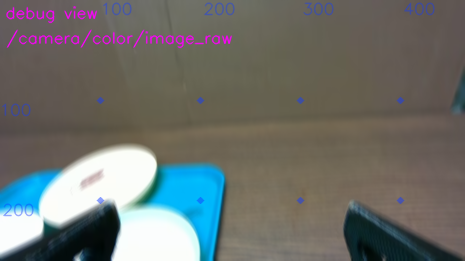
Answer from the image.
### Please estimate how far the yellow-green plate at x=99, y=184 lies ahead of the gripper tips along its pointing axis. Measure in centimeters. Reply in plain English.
26.9 centimeters along the approach axis.

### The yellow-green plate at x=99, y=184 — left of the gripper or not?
Yes

